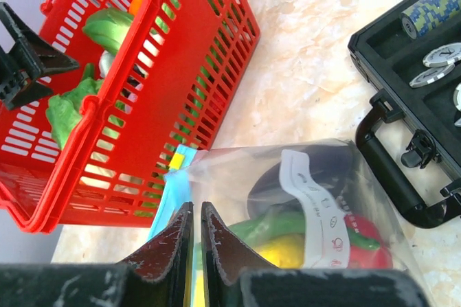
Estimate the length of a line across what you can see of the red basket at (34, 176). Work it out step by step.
Actual size ≈ 45.5 cm
Opposite edges: (8, 211), (259, 34)
Apparent size = √((259 - 8)² + (211 - 34)²) = 307 px
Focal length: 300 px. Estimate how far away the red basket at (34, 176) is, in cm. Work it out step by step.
Depth = focal length · actual size / apparent size = 300 · 45.5 / 307 = 44.5 cm
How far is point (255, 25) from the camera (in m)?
0.50
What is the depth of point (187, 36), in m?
0.38
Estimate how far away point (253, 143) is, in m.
0.46
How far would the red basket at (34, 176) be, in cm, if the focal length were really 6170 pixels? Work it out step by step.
Depth = focal length · actual size / apparent size = 6170 · 45.5 / 307 = 914.4 cm
